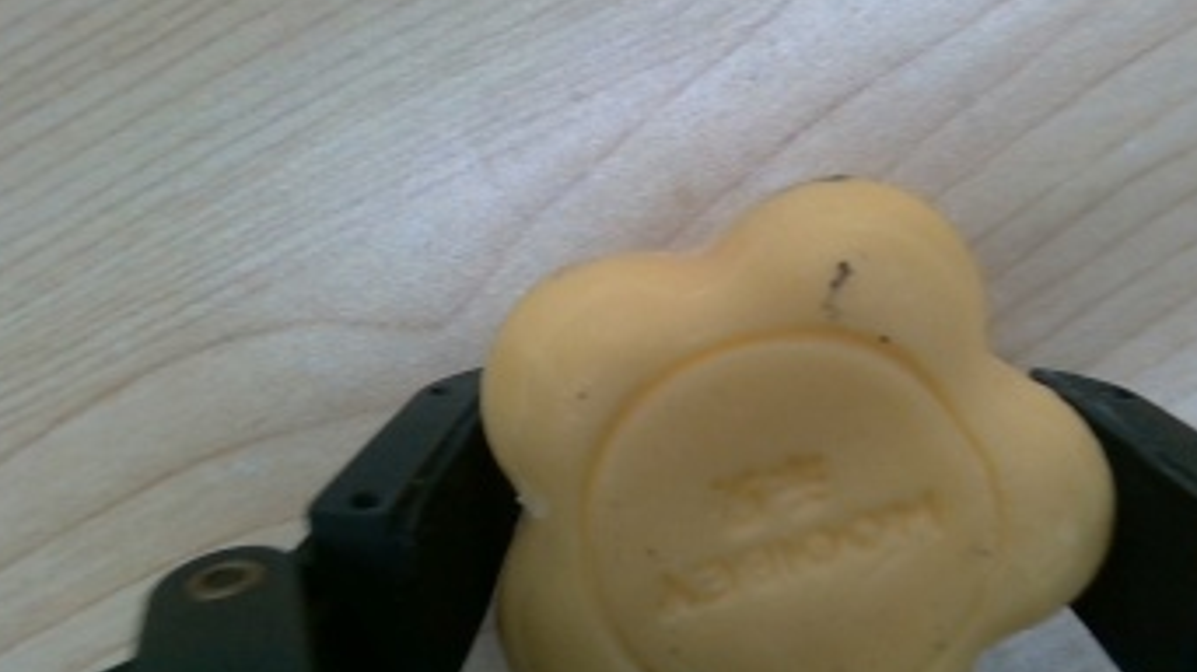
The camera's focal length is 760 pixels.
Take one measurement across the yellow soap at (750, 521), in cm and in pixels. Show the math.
Actual span ≈ 5.4 cm
Edge pixels: (502, 610), (1066, 409)
Apparent span = √((1066 - 502)² + (610 - 409)²) = 599 px
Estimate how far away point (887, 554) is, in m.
0.063
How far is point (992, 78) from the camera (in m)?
0.096
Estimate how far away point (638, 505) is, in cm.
6.2
